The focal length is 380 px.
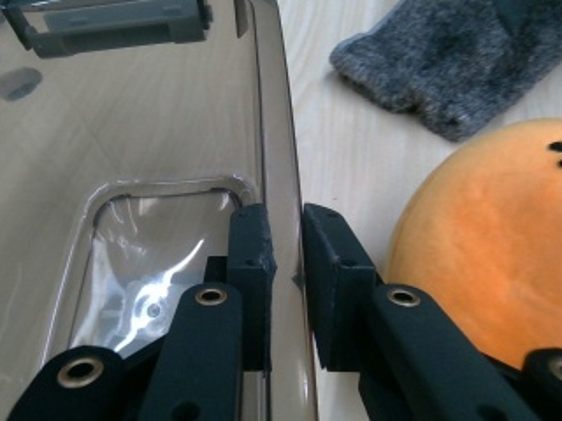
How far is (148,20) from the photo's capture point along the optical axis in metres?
0.18

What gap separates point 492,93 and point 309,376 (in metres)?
0.28

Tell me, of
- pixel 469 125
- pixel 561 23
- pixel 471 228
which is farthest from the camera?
pixel 561 23

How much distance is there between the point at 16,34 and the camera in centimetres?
18.3

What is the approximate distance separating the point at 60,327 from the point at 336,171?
0.669ft

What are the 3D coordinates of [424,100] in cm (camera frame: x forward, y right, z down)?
(26.4, 9.5, -7.4)

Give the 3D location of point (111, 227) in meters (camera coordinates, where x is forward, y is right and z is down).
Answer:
(0.256, -0.118, 0.012)

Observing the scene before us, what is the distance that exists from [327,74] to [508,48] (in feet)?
0.42

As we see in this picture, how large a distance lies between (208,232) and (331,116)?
0.428 ft

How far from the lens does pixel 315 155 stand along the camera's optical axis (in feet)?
0.91

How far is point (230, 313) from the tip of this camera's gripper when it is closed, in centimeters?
5.0

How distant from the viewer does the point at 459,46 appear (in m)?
0.28

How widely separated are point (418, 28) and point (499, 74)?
2.84 inches

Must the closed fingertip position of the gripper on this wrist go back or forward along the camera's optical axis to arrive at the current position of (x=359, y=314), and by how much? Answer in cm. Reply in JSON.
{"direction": "back", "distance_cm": 3.7}

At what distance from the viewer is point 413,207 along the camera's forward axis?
172 mm

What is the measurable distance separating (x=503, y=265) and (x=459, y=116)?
0.16 m

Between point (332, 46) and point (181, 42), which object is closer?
point (181, 42)

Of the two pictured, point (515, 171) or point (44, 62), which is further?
point (44, 62)

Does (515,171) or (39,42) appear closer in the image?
(515,171)

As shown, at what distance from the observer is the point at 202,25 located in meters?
0.18

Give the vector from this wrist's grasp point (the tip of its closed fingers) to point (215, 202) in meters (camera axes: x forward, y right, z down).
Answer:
(0.147, -0.046, -0.013)

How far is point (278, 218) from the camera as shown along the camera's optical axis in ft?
0.31

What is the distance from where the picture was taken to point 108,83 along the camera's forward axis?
21.0cm

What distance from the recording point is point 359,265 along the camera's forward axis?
0.07 meters

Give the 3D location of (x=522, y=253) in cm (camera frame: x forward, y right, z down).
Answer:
(13.3, 8.0, 1.4)

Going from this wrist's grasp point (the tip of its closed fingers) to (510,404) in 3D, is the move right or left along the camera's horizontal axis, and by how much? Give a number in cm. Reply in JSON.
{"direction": "right", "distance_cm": 2.9}

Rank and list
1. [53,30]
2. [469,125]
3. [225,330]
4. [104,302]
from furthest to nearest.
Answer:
[469,125]
[104,302]
[53,30]
[225,330]
